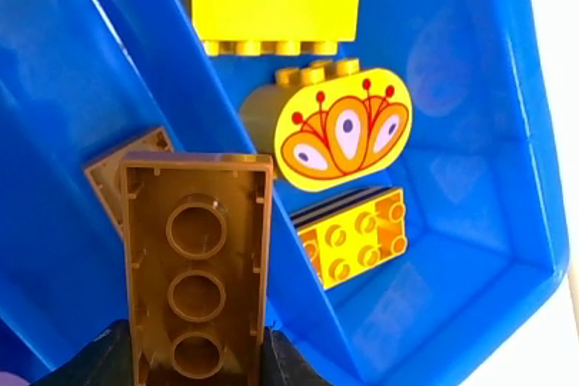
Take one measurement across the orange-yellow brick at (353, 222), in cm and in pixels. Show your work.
True size: about 3.5 cm
Opposite edges: (344, 196), (371, 270)
Size in pixels = sqrt((371 - 344)^2 + (270 - 196)^2) = 79 px
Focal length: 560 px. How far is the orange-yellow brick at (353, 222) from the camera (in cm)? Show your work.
Depth = focal length * true size / size in pixels = 560 * 3.5 / 79 = 24.8 cm
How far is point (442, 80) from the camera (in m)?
0.198
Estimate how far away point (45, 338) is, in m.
0.189
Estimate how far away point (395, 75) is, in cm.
21.2
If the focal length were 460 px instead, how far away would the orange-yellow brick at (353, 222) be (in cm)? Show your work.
Depth = focal length * true size / size in pixels = 460 * 3.5 / 79 = 20.4 cm
